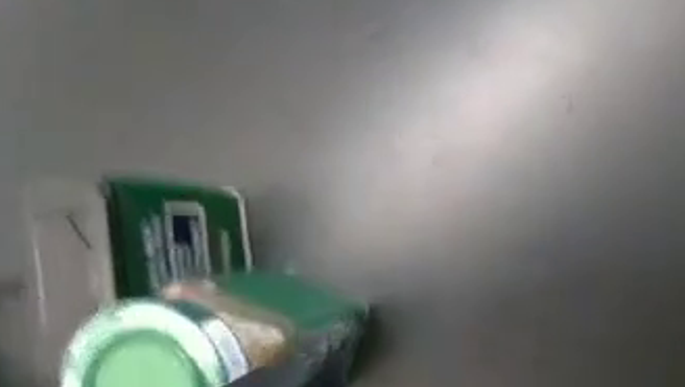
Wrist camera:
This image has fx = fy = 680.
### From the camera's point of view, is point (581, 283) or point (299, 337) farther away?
point (581, 283)

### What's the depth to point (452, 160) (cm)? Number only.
27.1

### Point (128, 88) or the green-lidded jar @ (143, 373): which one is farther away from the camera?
point (128, 88)

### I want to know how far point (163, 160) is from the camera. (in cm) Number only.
32.0

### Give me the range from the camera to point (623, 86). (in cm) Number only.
24.6

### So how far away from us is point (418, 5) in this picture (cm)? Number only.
27.6

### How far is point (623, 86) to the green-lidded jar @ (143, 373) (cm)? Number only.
19.1

